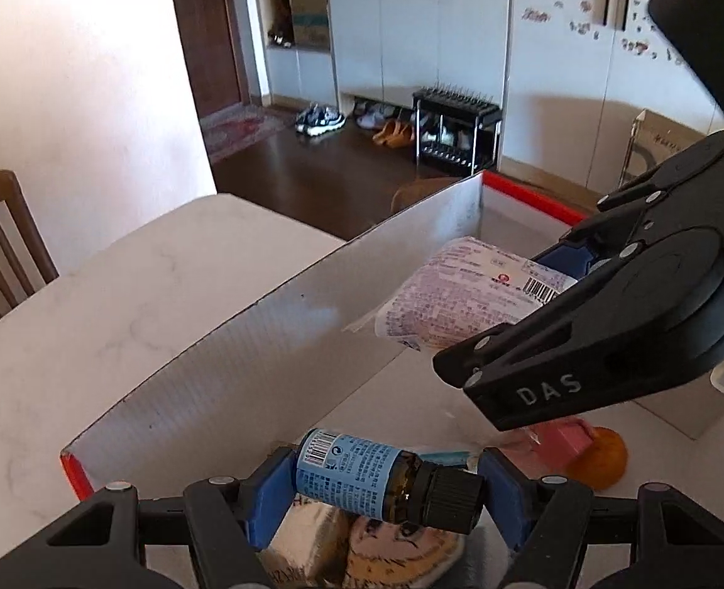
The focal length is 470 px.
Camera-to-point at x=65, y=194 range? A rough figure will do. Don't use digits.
Eighty-eight centimetres
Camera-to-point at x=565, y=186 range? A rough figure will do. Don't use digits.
One hundred seventy-five centimetres
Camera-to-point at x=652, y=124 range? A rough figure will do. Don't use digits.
One hundred twenty-three centimetres
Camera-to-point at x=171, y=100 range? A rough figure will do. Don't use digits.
One hundred centimetres
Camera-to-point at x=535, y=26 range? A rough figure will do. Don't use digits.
One hundred forty-five centimetres
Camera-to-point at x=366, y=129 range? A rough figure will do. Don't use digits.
Two hundred thirty-five centimetres
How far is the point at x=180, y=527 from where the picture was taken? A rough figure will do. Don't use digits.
Eight centimetres
